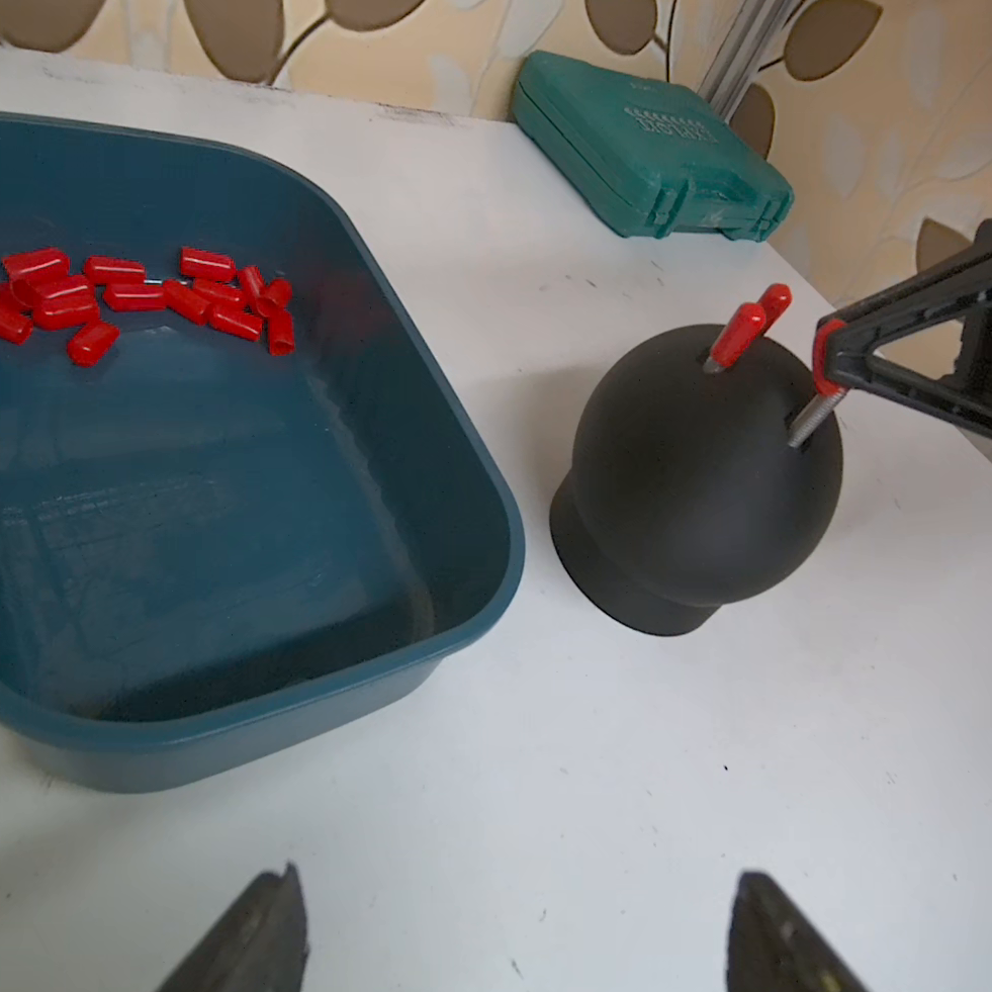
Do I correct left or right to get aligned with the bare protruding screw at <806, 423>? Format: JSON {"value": "right"}
